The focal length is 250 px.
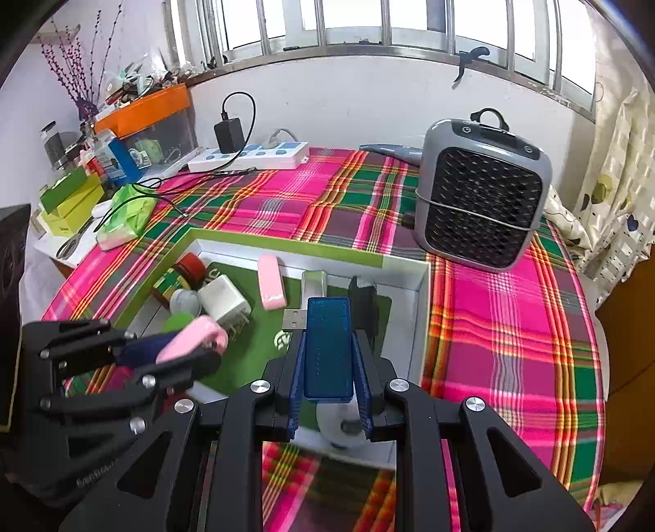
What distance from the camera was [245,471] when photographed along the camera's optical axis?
0.146 ft

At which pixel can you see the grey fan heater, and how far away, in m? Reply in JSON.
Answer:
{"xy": [483, 196], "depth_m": 0.163}

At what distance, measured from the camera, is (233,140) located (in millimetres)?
402

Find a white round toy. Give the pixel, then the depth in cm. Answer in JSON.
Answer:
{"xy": [342, 428], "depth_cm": 12.4}

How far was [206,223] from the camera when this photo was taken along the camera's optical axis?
0.305 m

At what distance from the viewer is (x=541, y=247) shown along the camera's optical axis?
235 mm

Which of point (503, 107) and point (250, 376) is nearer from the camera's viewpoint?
point (250, 376)

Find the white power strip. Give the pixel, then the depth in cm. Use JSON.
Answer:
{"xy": [249, 157], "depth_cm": 39.6}

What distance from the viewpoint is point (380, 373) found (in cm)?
8.7

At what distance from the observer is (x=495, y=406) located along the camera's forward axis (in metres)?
0.132

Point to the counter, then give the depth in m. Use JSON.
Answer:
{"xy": [491, 327], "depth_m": 0.175}

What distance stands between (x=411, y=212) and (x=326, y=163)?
198 mm

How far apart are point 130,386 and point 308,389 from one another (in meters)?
0.088

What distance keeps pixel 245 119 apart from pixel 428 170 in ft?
1.844

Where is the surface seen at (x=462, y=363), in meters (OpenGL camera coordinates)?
(0.102, -0.066, -0.160)

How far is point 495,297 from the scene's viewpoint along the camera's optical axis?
0.645 ft

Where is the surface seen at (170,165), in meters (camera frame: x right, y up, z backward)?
(-0.413, 0.291, -0.532)

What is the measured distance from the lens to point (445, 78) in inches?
14.12

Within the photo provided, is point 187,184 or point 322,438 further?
point 187,184

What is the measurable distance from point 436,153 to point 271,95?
51.1cm

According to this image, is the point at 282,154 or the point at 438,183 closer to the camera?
the point at 438,183

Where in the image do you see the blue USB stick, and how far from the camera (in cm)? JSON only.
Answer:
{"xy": [327, 343], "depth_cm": 11.4}
